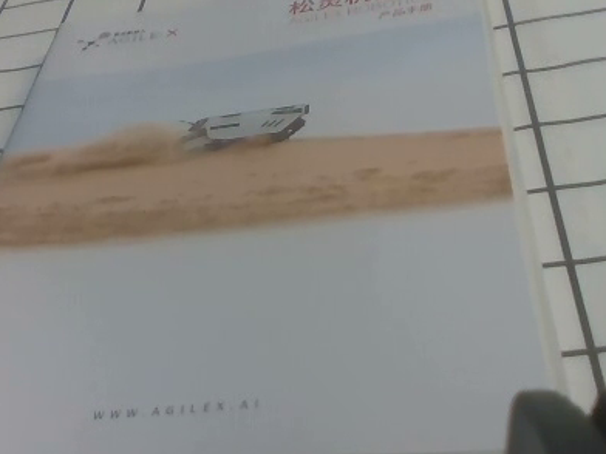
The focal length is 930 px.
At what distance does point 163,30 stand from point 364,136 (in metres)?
0.161

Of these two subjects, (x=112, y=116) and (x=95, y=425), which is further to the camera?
(x=112, y=116)

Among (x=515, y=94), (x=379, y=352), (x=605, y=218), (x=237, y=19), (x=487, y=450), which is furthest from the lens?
(x=237, y=19)

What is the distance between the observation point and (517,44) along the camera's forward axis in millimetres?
425

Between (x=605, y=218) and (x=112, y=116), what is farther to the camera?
(x=112, y=116)

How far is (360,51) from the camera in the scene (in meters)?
0.430

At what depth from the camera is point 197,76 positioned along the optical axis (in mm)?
444

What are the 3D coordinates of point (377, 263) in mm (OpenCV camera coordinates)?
(25, 12, 322)

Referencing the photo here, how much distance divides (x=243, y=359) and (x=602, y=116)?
173 mm

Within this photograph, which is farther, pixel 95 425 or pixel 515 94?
pixel 515 94

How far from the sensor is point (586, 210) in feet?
1.094

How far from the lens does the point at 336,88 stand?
1.345ft

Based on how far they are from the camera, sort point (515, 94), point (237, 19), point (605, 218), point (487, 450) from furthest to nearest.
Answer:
point (237, 19) → point (515, 94) → point (605, 218) → point (487, 450)

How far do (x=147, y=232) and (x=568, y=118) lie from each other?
6.63 inches

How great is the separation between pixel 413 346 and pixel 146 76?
0.226 metres

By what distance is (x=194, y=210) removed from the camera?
367 millimetres

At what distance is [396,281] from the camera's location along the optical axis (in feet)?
1.027

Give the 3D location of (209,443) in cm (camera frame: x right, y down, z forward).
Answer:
(-2.8, 6.6, 27.7)

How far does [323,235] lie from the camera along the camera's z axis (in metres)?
0.340

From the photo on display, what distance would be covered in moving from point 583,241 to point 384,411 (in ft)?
0.320

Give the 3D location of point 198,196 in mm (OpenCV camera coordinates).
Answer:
(-42, -12, 373)

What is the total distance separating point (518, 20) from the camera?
1.441ft
